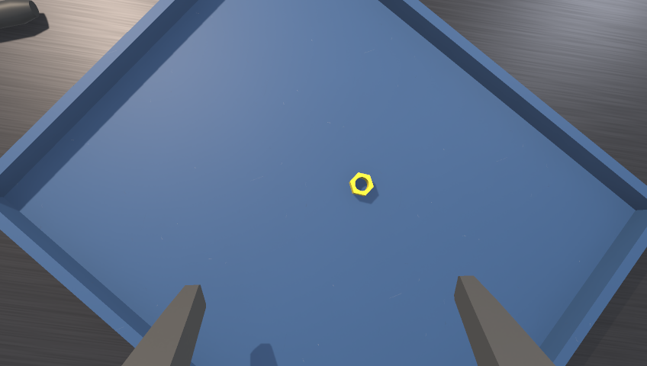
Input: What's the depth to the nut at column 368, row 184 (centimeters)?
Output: 18.0 centimeters
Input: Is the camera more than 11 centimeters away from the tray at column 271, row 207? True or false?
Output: true
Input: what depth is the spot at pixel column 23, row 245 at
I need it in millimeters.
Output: 160 millimeters
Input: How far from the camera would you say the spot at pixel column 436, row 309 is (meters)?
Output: 0.180 meters
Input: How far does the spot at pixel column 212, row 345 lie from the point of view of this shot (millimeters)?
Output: 172 millimeters
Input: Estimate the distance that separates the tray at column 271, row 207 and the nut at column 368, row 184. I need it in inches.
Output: 1.8 inches
